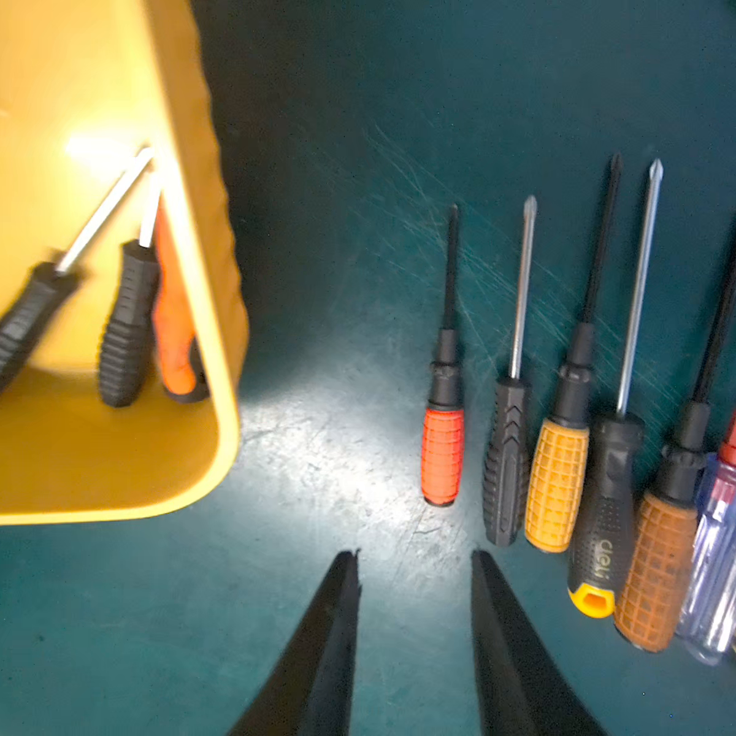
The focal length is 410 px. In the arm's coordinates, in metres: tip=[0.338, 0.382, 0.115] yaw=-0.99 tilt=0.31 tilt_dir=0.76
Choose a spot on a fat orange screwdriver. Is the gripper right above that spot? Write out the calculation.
Fat orange screwdriver: pixel (443, 433)
Where the gripper would land: (416, 436)
Offset right in the image ≈ 0.012 m
Offset up in the image ≈ 0.007 m
Image right, in the arm's axes = (cos(yaw), sin(yaw)) = (cos(-0.99), sin(-0.99)) = (0.549, -0.836)
Image up, in the arm's axes = (-sin(yaw), cos(yaw)) = (0.836, 0.549)
Move = offset right × image right + offset up × image up = 0.012 × (0.549, -0.836) + 0.007 × (0.836, 0.549) = (0.012, -0.006) m
Goal = tip + move = (0.338, 0.382) + (0.012, -0.006) = (0.350, 0.376) m
Distance to move = √(0.012² + (-0.006)²) = 0.013 m
Lined up (within 0.02 m)? 0.013 < 0.02, so yes
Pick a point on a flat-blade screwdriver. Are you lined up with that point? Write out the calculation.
Flat-blade screwdriver: pixel (505, 471)
Where the gripper would land: (416, 436)
Offset right in the image ≈ 0.040 m
Offset up in the image ≈ -0.011 m
Image right, in the arm's axes = (cos(yaw), sin(yaw)) = (cos(-0.99), sin(-0.99)) = (0.549, -0.836)
Image up, in the arm's axes = (-sin(yaw), cos(yaw)) = (0.836, 0.549)
Move = offset right × image right + offset up × image up = 0.040 × (0.549, -0.836) + (-0.011) × (0.836, 0.549) = (0.013, -0.039) m
Goal = tip + move = (0.338, 0.382) + (0.013, -0.039) = (0.351, 0.343) m
Distance to move = √(0.013² + (-0.039)²) = 0.041 m
Lined up (within 0.02 m)? 0.041 ≥ 0.02, so no
